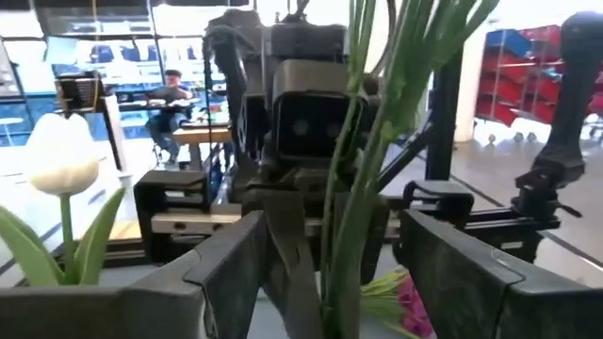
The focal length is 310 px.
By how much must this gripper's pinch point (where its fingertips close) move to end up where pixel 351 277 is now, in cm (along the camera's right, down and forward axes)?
(0.9, 2.3, 1.2)

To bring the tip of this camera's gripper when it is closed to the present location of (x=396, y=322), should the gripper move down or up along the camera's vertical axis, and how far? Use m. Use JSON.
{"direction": "down", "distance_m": 0.185}

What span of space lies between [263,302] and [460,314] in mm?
440

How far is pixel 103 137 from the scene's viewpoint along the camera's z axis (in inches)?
132.29

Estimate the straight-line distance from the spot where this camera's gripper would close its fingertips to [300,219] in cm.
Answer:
4.3

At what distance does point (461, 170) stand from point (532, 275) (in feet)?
11.975

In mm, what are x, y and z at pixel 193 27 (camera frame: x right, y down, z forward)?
(-1293, -1686, 3530)

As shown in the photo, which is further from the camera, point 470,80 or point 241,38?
point 470,80

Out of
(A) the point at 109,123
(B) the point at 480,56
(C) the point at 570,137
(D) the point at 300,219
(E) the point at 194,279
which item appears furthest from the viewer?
(B) the point at 480,56

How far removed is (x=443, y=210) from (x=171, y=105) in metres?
3.790

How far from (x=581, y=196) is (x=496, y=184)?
0.632 meters

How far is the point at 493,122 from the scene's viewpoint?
402.3 centimetres

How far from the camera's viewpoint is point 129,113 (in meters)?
3.521

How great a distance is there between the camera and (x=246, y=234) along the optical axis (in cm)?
8.3

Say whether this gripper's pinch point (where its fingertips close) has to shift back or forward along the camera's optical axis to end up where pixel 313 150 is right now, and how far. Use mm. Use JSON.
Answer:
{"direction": "forward", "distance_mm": 70}

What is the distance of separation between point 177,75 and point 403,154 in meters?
3.654

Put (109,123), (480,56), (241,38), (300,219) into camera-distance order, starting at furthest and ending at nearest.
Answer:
(480,56) → (109,123) → (241,38) → (300,219)

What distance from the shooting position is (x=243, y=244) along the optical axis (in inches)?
3.18

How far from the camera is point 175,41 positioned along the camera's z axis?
139.70 inches

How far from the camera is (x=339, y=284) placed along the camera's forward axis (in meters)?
0.121

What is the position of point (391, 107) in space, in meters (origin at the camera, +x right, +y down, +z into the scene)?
(0.027, -0.020, 0.094)

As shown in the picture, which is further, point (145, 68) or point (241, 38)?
point (145, 68)

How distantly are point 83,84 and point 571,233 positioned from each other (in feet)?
14.618

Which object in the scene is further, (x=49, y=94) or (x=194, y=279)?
(x=49, y=94)

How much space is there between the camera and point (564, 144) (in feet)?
1.932

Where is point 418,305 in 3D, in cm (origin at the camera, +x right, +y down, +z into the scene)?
(14.9, 17.4, 39.6)

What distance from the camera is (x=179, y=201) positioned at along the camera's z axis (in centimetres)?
16.7
